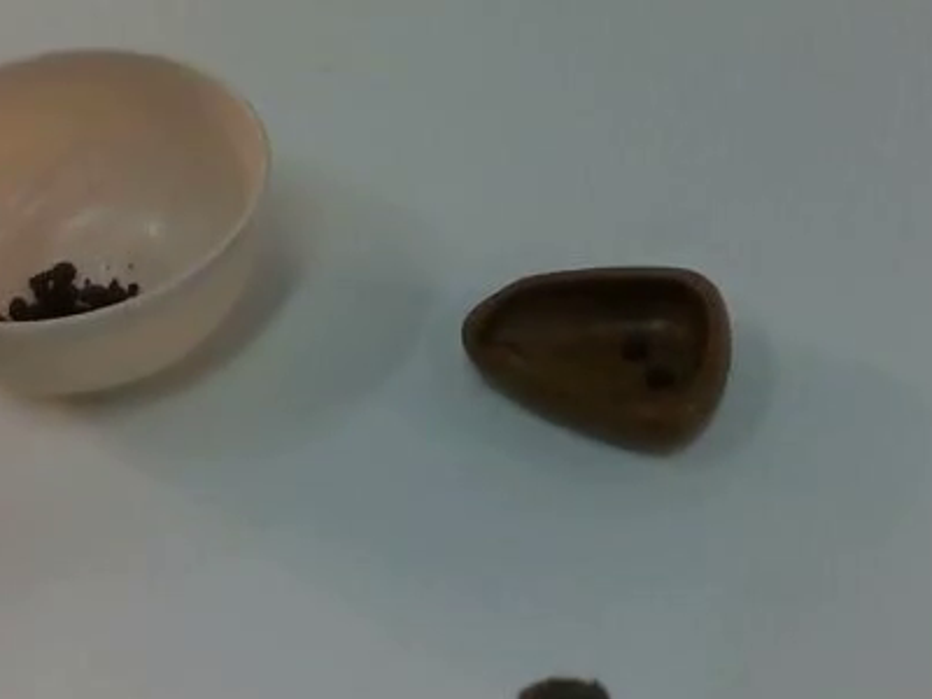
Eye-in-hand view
(1) Which is the more compact object in reality, the bowl located at (x=66, y=168) or the cup?
Solution: The cup.
(2) To place the cup at the bowl located at (x=66, y=168), which direction across the image would it travel, left or right?
Solution: Left.
(3) In the image, to move the bowl located at (x=66, y=168) to the cup, is the direction down or up?
Solution: Down.
